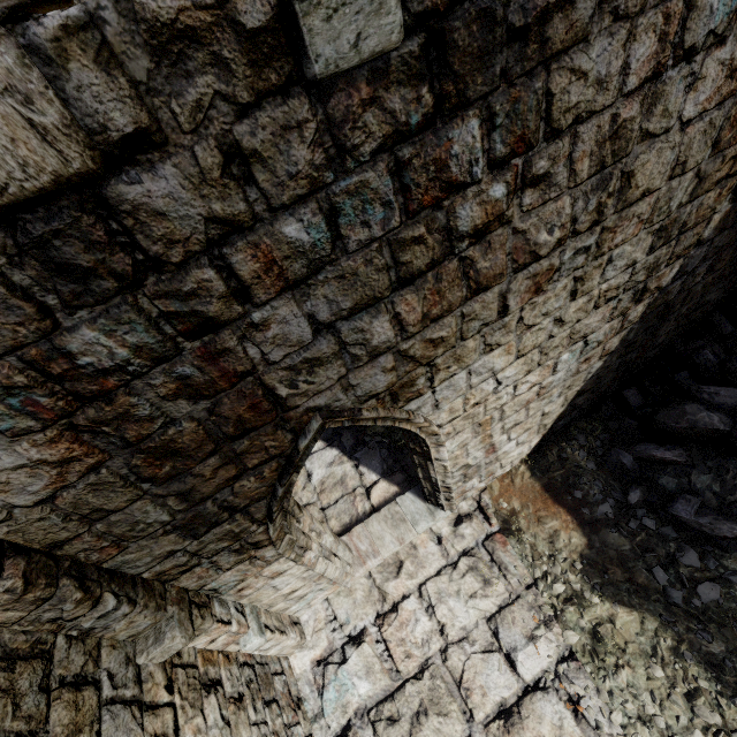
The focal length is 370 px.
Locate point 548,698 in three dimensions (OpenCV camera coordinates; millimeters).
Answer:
(2270, 4155, 4641)

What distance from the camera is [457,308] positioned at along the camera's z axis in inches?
109

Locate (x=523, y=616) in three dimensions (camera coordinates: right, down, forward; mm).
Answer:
(2174, 3483, 5172)

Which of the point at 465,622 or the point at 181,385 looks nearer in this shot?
the point at 181,385

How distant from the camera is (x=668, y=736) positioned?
4211 millimetres

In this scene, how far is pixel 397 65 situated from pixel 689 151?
2.71 metres

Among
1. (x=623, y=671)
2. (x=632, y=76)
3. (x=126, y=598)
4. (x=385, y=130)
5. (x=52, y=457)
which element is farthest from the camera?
(x=623, y=671)

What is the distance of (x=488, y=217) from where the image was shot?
239cm

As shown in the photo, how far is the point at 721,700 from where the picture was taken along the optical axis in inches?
166

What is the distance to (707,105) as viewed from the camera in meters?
2.68

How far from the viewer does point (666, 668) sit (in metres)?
4.50

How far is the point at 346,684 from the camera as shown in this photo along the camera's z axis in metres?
5.18

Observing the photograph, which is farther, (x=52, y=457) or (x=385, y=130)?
(x=52, y=457)

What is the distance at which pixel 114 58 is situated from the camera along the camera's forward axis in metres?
1.21

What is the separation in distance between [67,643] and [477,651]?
189 inches

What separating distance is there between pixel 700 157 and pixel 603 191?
3.50 feet

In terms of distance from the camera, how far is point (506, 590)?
17.7 ft

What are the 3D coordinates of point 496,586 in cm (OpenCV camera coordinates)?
(190, 322, 544)

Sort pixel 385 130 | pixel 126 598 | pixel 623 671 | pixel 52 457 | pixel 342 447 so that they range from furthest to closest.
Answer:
1. pixel 342 447
2. pixel 623 671
3. pixel 126 598
4. pixel 52 457
5. pixel 385 130

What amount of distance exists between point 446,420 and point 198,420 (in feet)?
8.50

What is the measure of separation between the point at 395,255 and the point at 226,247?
980 millimetres

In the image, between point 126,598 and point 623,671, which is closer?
point 126,598

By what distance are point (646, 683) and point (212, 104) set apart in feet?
22.9
